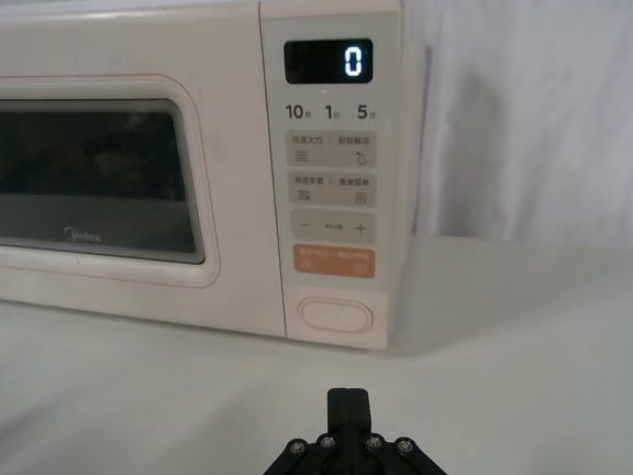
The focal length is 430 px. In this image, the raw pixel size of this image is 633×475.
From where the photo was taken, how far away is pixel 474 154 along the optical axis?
23.02 inches

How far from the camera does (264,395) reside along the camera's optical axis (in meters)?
0.311

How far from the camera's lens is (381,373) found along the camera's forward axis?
32.8cm

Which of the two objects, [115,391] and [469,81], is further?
[469,81]

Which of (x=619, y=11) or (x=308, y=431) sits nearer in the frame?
(x=308, y=431)

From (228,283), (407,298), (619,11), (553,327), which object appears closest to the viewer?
(228,283)

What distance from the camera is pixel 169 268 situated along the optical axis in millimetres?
350

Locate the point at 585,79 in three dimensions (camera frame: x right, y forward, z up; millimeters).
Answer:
(325, 517, 191)

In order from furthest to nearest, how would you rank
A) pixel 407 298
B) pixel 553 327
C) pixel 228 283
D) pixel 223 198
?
pixel 407 298 > pixel 553 327 > pixel 228 283 > pixel 223 198

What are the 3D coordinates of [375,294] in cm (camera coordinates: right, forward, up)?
(4.2, 30.9, -4.1)

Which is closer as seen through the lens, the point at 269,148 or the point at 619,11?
the point at 269,148

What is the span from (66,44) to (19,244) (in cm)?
19.4

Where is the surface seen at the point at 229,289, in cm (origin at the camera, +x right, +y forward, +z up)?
(-6.9, 34.2, -4.1)

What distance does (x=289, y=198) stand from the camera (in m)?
0.295

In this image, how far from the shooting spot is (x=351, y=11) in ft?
0.784

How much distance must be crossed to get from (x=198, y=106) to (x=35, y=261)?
0.224 meters

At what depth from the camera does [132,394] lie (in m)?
0.316

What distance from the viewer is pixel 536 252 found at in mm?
498

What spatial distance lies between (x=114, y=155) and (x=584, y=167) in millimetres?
548

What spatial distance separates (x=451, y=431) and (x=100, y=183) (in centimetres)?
31.1

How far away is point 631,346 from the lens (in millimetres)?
344

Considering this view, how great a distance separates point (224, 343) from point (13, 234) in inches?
8.29

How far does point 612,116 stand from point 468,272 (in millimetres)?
280
